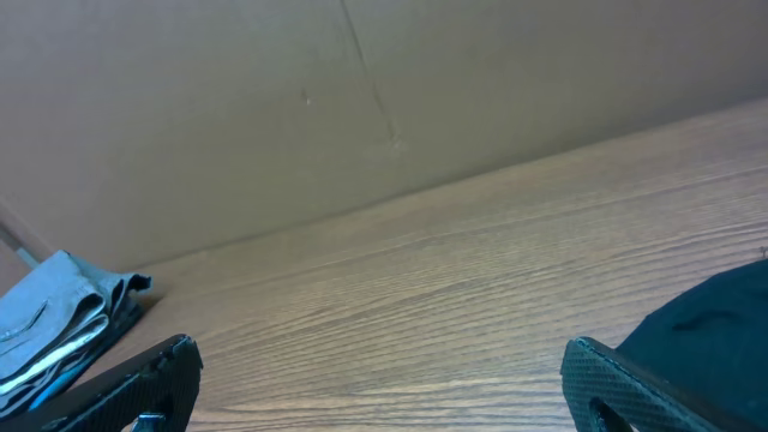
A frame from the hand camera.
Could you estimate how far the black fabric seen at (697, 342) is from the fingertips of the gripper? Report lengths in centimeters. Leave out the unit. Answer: 26.2
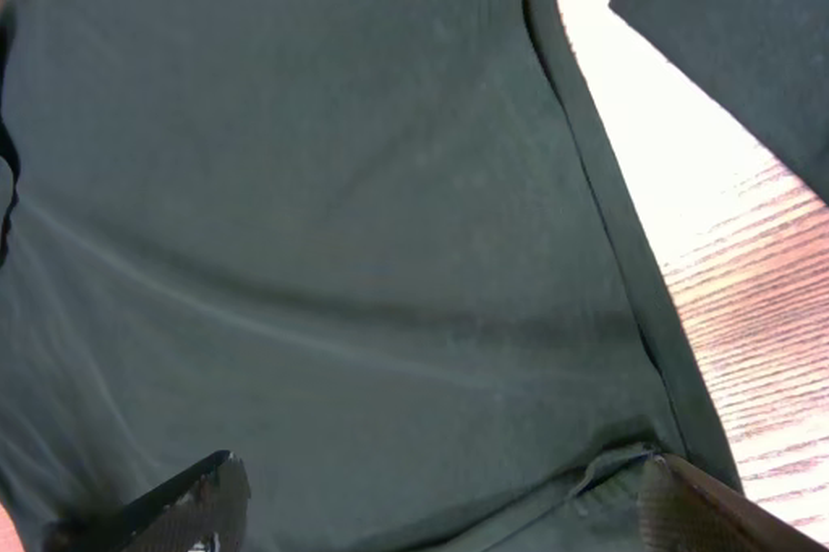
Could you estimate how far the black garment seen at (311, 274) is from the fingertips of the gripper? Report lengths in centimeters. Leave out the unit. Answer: 20.2
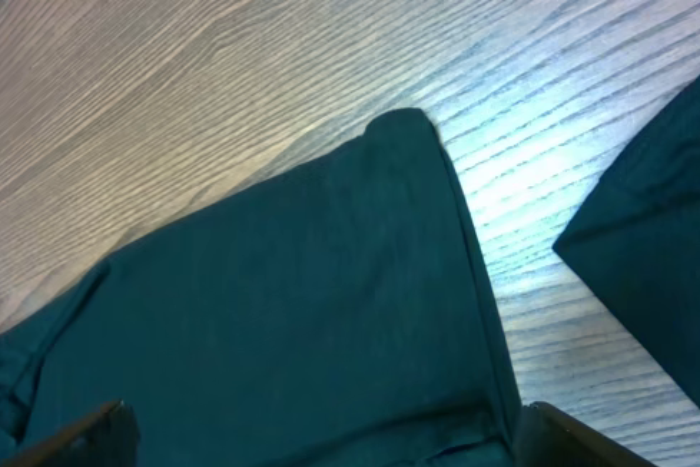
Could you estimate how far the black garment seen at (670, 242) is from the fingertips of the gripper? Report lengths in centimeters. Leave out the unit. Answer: 19.3
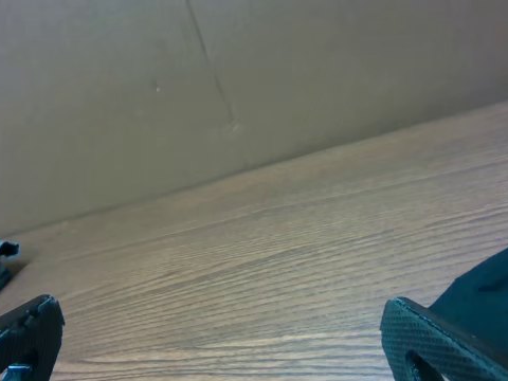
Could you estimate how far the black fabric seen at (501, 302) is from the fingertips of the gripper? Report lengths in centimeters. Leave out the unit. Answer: 26.2
